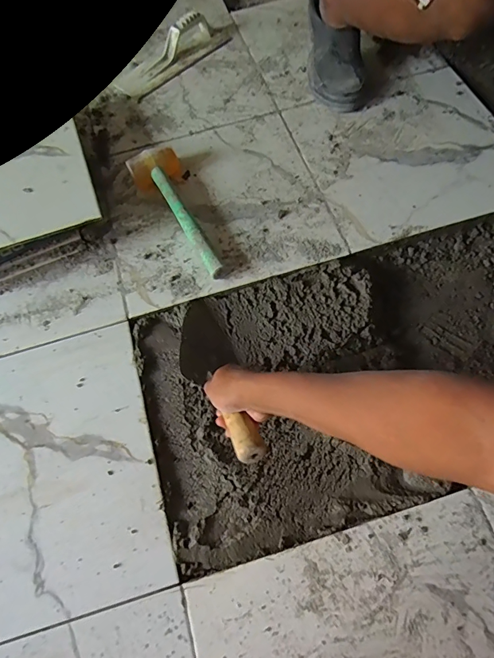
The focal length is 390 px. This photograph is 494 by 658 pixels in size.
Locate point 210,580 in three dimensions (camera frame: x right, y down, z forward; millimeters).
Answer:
(-47, 323, 487)

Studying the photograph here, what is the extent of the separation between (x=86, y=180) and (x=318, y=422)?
0.58 meters

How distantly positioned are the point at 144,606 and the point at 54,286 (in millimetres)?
522

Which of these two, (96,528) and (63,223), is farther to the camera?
(63,223)

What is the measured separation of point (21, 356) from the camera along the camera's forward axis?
0.65 metres

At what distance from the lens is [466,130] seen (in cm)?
80.0

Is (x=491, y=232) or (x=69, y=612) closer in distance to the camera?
(x=69, y=612)

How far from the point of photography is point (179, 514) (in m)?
0.53

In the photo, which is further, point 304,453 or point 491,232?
point 491,232

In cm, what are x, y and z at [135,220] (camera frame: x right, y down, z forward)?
(-21.3, -20.7, 75.9)

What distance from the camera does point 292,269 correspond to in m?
0.69

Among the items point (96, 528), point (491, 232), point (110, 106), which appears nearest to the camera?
point (96, 528)

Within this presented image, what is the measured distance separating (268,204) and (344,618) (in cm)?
66.0

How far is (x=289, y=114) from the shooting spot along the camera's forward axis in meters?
0.86

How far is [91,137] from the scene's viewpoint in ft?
2.87

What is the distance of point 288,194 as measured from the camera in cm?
76.1

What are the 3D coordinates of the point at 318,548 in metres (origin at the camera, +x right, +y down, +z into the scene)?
(0.093, 0.285, 0.494)

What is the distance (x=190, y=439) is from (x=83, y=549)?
0.649ft

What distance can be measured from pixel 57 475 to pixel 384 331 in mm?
543

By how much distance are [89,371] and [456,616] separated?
1.959 ft

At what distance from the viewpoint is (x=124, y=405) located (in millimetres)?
593

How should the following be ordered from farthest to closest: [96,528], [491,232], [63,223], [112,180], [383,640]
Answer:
[112,180], [491,232], [63,223], [96,528], [383,640]

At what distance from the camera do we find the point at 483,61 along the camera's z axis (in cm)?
92.7
